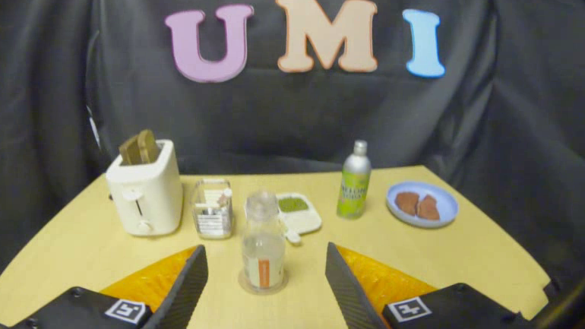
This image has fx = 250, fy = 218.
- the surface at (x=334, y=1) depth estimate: 26 inches
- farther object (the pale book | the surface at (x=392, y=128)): pale book not visible
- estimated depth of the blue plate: 22 inches
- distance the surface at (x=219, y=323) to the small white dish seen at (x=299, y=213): 13 inches
